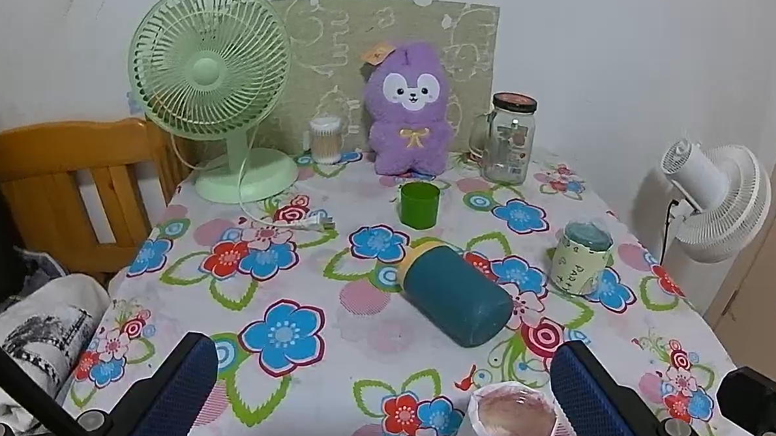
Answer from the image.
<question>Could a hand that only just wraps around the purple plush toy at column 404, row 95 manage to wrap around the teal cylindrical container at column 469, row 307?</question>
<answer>yes</answer>
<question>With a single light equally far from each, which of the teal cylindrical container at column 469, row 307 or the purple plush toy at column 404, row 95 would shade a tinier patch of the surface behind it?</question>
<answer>the teal cylindrical container</answer>
